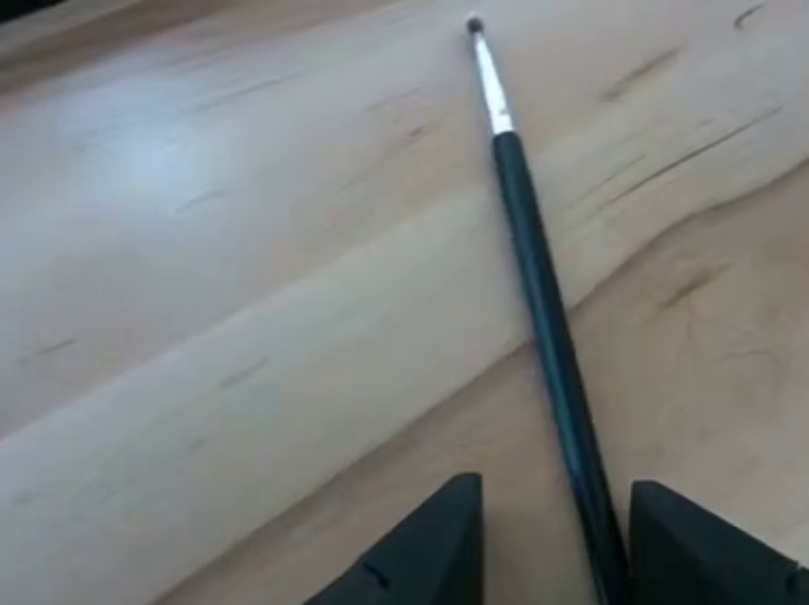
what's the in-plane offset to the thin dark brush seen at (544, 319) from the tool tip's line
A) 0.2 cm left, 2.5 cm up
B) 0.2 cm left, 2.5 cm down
A

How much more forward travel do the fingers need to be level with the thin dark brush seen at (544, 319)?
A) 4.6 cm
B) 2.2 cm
B

